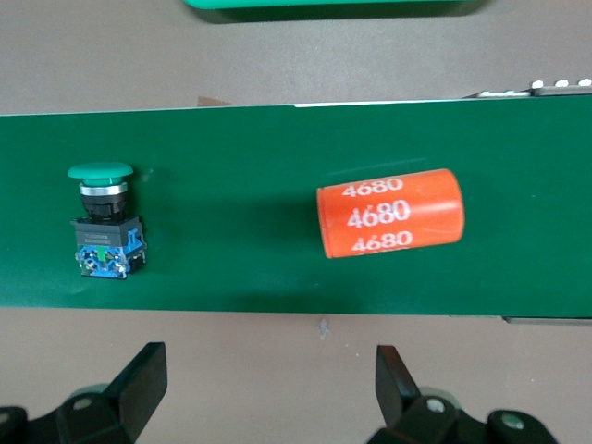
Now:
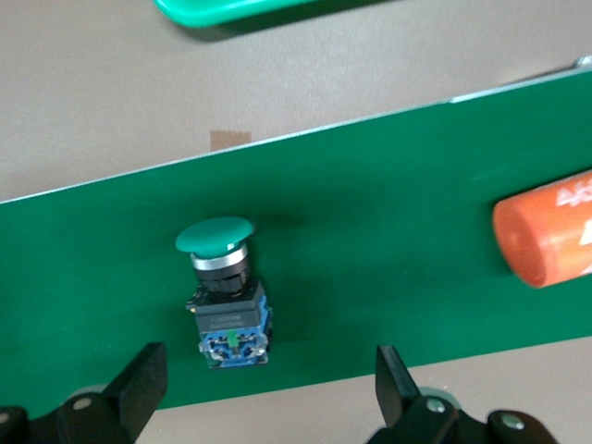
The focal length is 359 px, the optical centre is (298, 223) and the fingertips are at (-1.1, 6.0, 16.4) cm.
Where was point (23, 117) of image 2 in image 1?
[49, 53]
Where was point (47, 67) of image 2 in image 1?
[77, 18]
